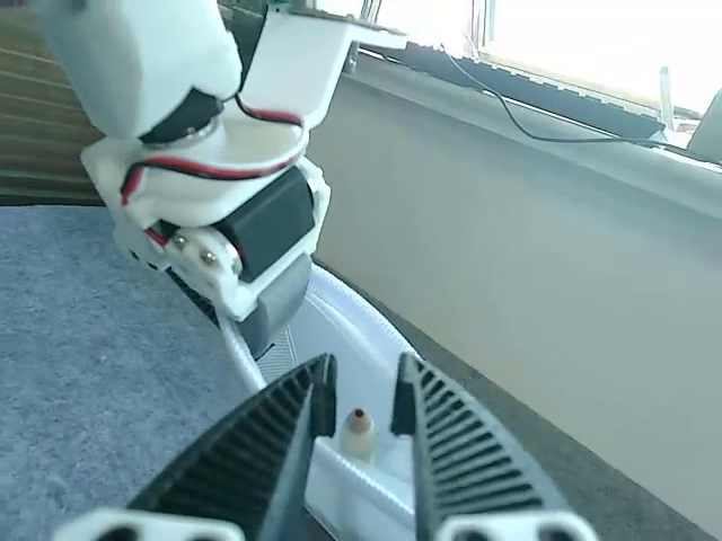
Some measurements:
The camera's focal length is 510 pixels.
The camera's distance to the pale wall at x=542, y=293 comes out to 51 cm.
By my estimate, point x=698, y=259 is 42 cm from the camera.
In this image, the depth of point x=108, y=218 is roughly 63 cm.
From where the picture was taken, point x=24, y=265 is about 48 cm away.
